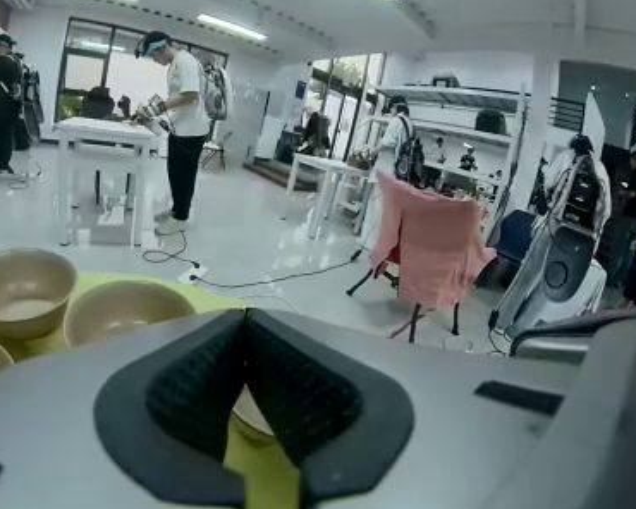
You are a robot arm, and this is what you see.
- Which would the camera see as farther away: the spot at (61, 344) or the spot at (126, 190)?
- Farther: the spot at (126, 190)
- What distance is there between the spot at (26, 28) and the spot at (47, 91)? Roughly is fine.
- That's roughly 4 ft.
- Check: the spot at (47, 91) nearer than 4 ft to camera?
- no
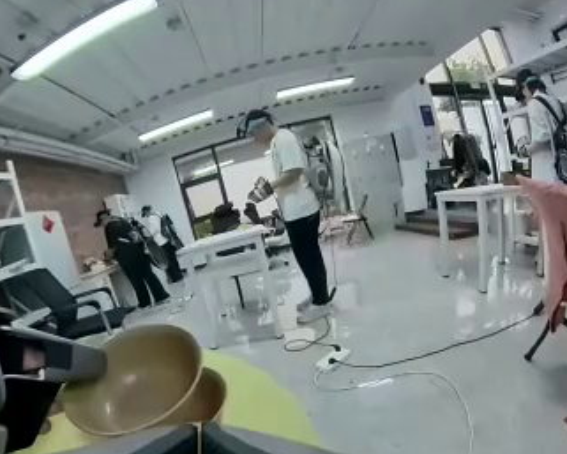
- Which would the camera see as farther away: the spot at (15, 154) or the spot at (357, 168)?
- Farther: the spot at (357, 168)
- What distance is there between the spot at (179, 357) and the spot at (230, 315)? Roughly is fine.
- That's roughly 8 ft.
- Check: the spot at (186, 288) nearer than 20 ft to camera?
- yes
